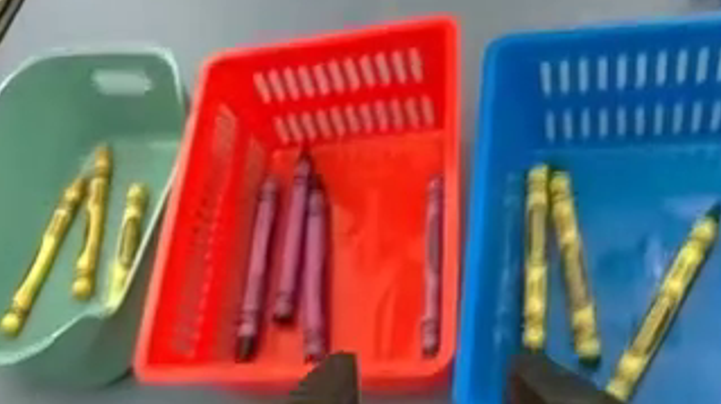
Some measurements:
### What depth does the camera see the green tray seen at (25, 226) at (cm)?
36.5 cm

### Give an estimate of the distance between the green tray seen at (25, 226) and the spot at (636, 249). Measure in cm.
28.4 cm

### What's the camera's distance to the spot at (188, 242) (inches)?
11.3 in

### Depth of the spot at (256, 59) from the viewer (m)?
0.325 m

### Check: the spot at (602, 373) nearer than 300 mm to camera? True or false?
True

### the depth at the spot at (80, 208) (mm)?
376 mm

